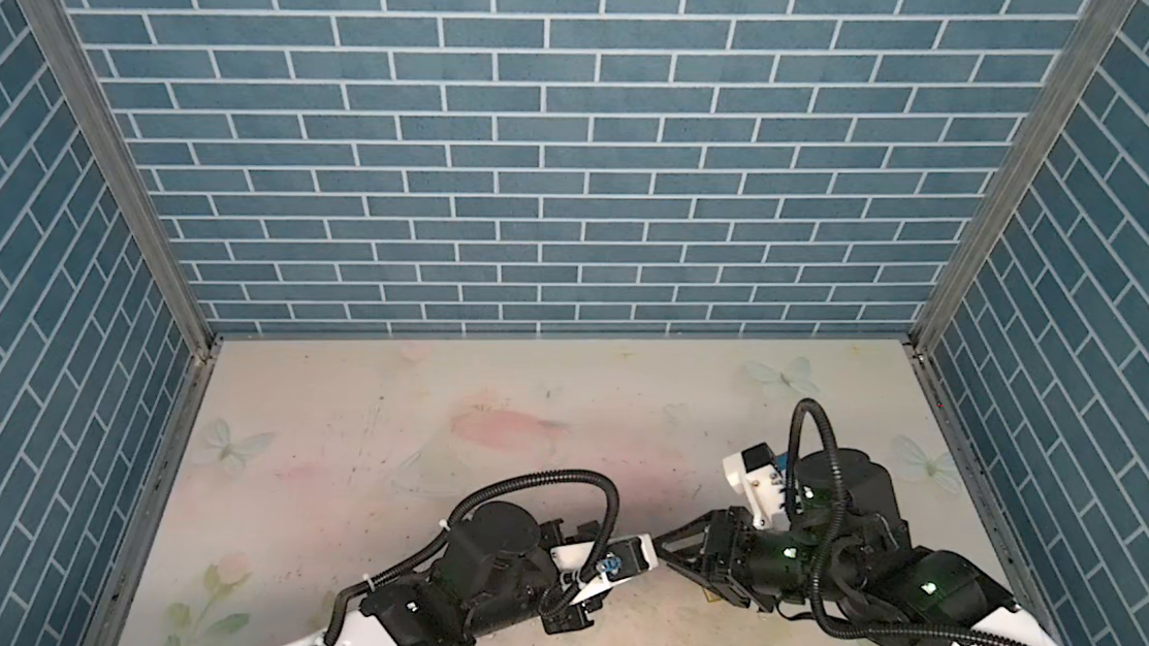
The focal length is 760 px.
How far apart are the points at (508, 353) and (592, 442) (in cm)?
22.1
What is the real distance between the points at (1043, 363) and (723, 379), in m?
0.420
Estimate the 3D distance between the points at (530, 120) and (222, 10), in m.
0.379
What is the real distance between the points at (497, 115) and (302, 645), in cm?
70.6
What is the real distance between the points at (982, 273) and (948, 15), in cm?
40.2
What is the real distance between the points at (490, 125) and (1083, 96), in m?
0.729
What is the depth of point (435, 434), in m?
1.112
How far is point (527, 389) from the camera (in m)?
1.173
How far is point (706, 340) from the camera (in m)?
1.258
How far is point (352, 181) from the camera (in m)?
1.046
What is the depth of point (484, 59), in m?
0.917
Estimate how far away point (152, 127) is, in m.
0.987
